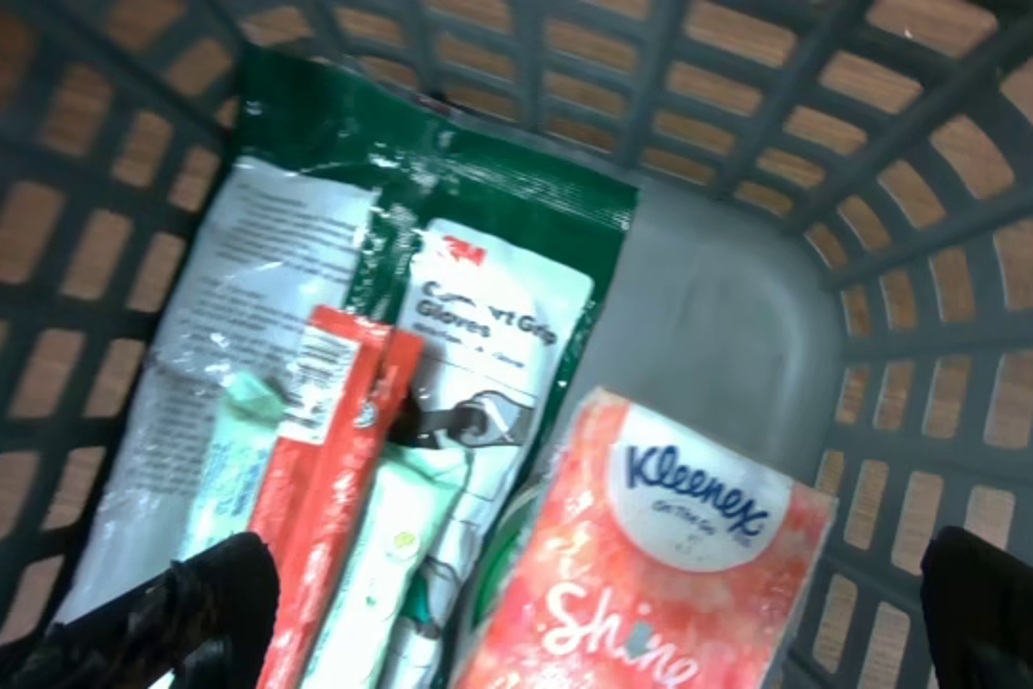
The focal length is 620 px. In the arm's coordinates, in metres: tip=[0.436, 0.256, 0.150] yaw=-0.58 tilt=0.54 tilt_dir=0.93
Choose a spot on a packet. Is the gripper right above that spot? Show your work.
Packet: pixel (651, 601)
Spot straight below the gripper: (591, 535)
Offset right in the picture ≈ 0.012 m
Offset up in the picture ≈ -0.013 m
Picture right, in the arm's axes = (cos(yaw), sin(yaw)) = (cos(-0.58), sin(-0.58)) = (0.836, -0.548)
Picture up, in the arm's axes = (-sin(yaw), cos(yaw)) = (0.548, 0.836)
Move = offset right × picture right + offset up × picture up = 0.012 × (0.836, -0.548) + (-0.013) × (0.548, 0.836) = (0.003, -0.017) m
New position = tip + move = (0.436, 0.256) + (0.003, -0.017) = (0.439, 0.239) m
Distance to move = √(0.003² + (-0.017)²) = 0.017 m
Lined up (within 0.02 m)? 0.017 < 0.02, so yes
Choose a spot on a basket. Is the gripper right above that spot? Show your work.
Basket: pixel (919, 161)
Spot straight below the gripper: (591, 535)
Offset right in the picture ≈ 0.080 m
Offset up in the picture ≈ 0.084 m
Picture right, in the arm's axes = (cos(yaw), sin(yaw)) = (cos(-0.58), sin(-0.58)) = (0.836, -0.548)
Picture up, in the arm's axes = (-sin(yaw), cos(yaw)) = (0.548, 0.836)
Move = offset right × picture right + offset up × picture up = 0.080 × (0.836, -0.548) + 0.084 × (0.548, 0.836) = (0.113, 0.026) m
New position = tip + move = (0.436, 0.256) + (0.113, 0.026) = (0.549, 0.282) m
Distance to move = √(0.113² + 0.026²) = 0.116 m
Lined up (within 0.02 m)? 0.116 ≥ 0.02, so no
